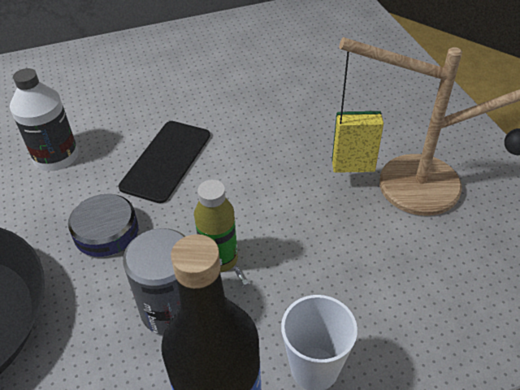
Say the depth of the cup at (318, 339).
a) 35.1 cm b) 19.5 cm c) 10.9 cm d) 62.9 cm
Answer: d)
Say the depth of point (392, 171).
a) 50.5 cm b) 80.9 cm
Answer: b)
Say the depth of the sponge at (357, 141).
a) 146.5 cm b) 291.2 cm c) 73.7 cm
Answer: c)
Say the depth of point (314, 301).
a) 215.4 cm b) 30.7 cm c) 58.8 cm d) 112.5 cm
Answer: c)
Say the depth of point (166, 197).
a) 151.7 cm b) 79.4 cm c) 41.6 cm
Answer: b)
Say the depth of the bottle at (42, 123).
a) 78.0 cm b) 40.1 cm
Answer: a)
What distance separates point (70, 328) from point (441, 10)?
a) 66.7 cm b) 232.2 cm c) 35.7 cm d) 124.4 cm
Answer: b)
